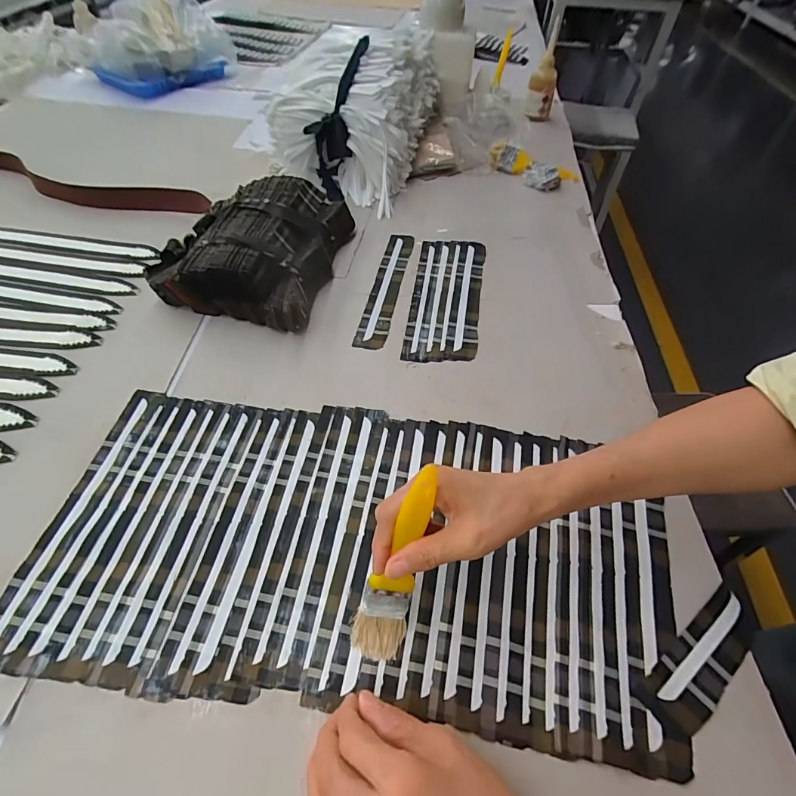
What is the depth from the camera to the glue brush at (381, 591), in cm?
30.7
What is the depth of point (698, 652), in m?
0.33
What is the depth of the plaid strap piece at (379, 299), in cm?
62.1
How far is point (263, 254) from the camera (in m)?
0.58
